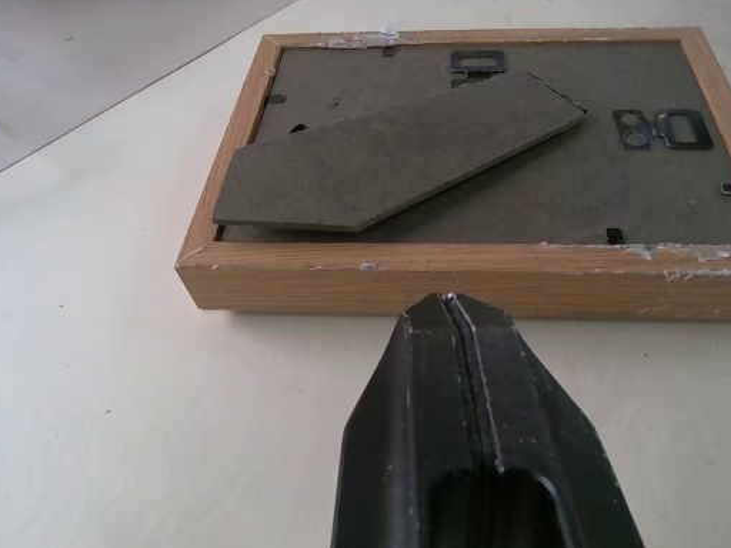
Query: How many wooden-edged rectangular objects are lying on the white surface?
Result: There is one wooden-edged rectangular object.
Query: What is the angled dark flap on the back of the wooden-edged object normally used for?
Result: It is normally used to prop the object upright on a flat surface.
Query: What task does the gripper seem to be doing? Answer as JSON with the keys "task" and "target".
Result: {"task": "approaching an object, probably to grasp or move it", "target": "picture frame lying face down"}
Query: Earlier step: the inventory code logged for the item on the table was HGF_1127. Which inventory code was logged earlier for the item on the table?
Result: HGF_1127
Query: Compute the depth of the easel leg near (x=399, y=154) in camera coordinates.
Result: 177 mm from the camera.
Query: I want to know how far the surface at (x=270, y=400) is from the camera.
Result: 172 mm.
Query: How much distance separates the camera from the metal clips near (x=668, y=130)?
Result: Depth: 193 mm.
Query: Which lies at a shorter distance from the camera: the surface at (x=369, y=263) or the surface at (x=500, y=104)?
Result: The closer one is the surface at (x=369, y=263).
